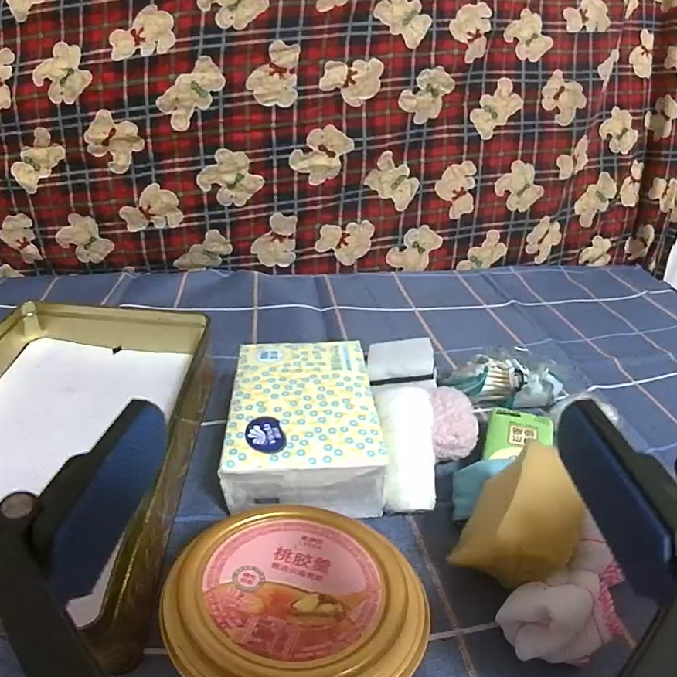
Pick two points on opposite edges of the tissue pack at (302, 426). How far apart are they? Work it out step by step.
Real size ~ 9.0 cm
Endpoints: (226, 424), (380, 430)
Size in pixels = sqrt((380 - 226)**2 + (430 - 424)**2) = 154 px
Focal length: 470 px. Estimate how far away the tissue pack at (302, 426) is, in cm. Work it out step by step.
Distance = focal length * real size / size in pixels = 470 * 9.0 / 154 = 27.5 cm
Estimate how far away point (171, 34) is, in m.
0.437
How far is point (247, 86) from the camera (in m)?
0.487
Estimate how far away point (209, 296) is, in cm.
51.7
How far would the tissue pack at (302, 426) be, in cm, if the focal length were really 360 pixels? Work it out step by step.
Distance = focal length * real size / size in pixels = 360 * 9.0 / 154 = 21.0 cm
